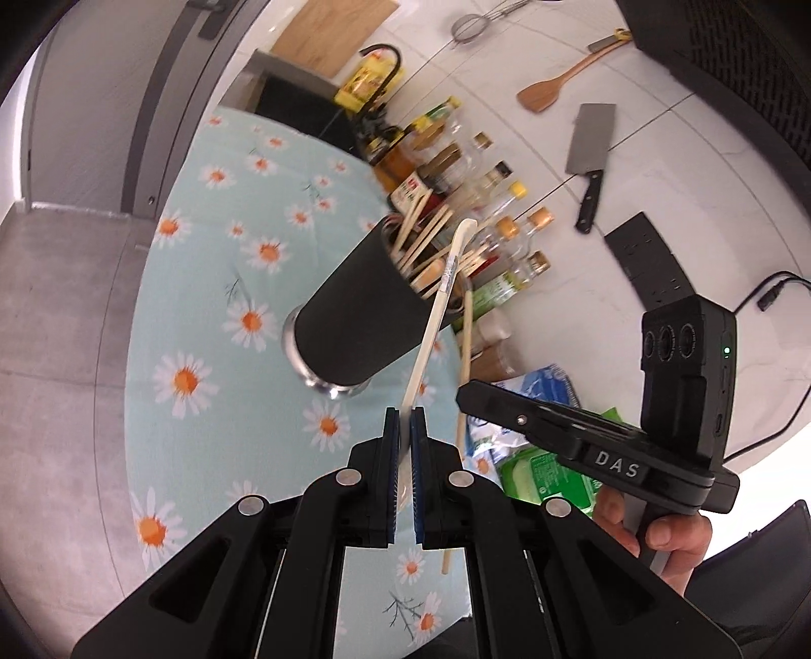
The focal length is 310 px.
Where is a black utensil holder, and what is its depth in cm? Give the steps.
Position in the image: (355, 323)
Edge pixels: (329, 277), (409, 351)
Size in pixels = sqrt((409 - 329)^2 + (351 - 277)^2) = 109 px
Physical size: about 9.8 cm
Depth = focal length * physical size / size in pixels = 310 * 9.8 / 109 = 27.9 cm
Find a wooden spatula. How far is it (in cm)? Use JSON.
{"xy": [548, 88], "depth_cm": 47.5}
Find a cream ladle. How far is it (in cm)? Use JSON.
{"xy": [439, 304], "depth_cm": 15.3}
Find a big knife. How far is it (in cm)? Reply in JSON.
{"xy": [587, 152], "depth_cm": 42.4}
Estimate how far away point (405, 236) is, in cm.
27.6
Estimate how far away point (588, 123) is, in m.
0.42
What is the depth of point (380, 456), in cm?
9.0
